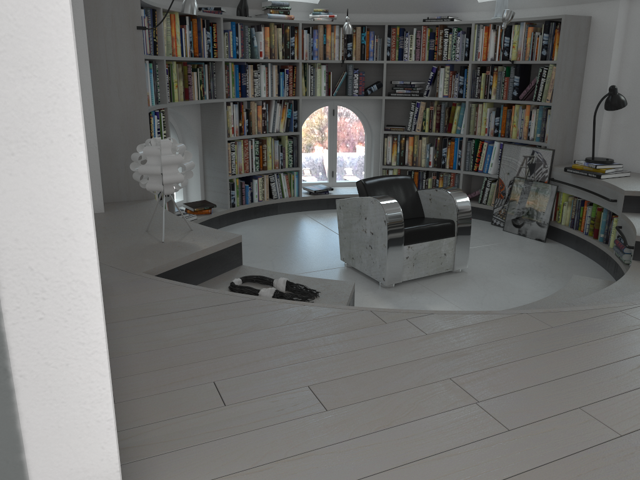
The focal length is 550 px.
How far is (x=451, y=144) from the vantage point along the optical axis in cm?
606

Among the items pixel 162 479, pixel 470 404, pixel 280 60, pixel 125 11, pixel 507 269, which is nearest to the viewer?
pixel 162 479

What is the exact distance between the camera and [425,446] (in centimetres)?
135

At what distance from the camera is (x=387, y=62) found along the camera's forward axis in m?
6.01

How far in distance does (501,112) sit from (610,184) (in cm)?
155

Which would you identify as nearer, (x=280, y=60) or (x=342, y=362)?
(x=342, y=362)

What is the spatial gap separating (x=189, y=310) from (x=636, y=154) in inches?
177

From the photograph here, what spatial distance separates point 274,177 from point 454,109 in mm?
2085

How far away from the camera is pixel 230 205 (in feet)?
18.9

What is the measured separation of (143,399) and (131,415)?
75mm

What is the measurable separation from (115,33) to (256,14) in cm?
264

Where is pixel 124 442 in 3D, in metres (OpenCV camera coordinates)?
(-0.48, 0.53, 1.35)

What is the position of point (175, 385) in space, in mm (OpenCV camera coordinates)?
(-416, 468, 1593)

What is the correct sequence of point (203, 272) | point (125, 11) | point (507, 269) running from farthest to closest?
point (507, 269) > point (125, 11) > point (203, 272)

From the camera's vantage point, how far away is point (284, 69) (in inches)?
231

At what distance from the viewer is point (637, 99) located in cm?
490

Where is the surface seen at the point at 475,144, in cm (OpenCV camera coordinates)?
(168, -85, 597)

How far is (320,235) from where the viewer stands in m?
5.41

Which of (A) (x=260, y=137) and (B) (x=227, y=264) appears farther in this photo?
(A) (x=260, y=137)

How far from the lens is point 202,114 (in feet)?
18.4

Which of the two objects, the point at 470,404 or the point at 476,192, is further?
the point at 476,192

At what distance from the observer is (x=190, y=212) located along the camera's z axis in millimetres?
5426

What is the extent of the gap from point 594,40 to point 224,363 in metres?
4.87
